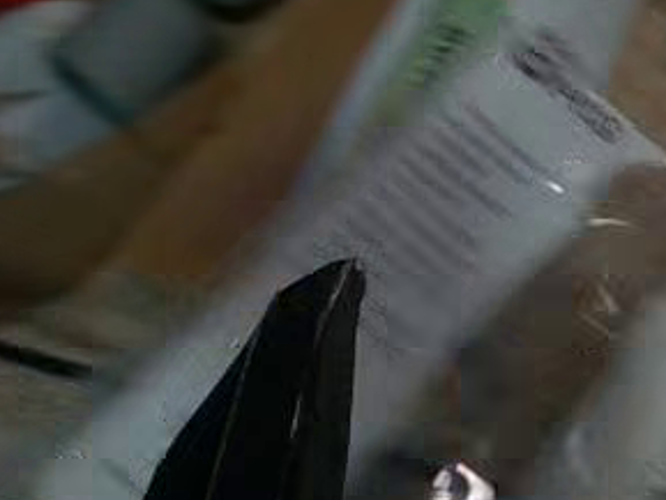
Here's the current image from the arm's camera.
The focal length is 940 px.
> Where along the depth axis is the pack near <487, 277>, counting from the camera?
6.8 inches
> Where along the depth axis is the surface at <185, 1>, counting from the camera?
8.6 inches
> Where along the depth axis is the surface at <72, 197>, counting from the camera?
8.6 inches
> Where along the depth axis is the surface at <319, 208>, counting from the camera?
7.4 inches
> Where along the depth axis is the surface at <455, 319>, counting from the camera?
6.7 inches
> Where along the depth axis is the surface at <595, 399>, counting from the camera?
6.4 inches
